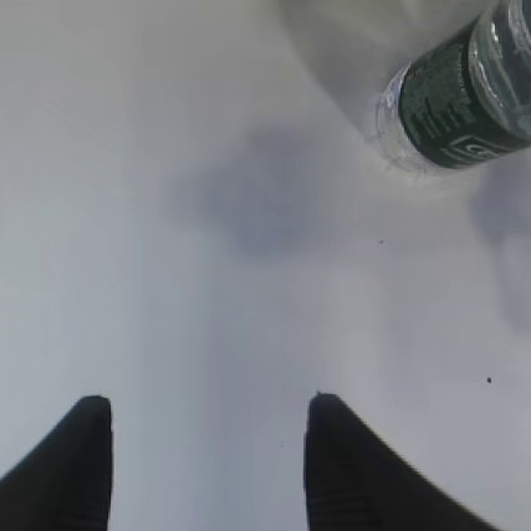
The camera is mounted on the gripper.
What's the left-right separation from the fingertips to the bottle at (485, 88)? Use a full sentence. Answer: The lateral move that lines the hand up with the bottle at (485, 88) is 10.6 centimeters to the right.
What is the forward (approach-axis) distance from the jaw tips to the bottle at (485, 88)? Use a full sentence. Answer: Depth-wise, along the approach, the bottle at (485, 88) lies in front of the fingers by 14.6 centimeters.
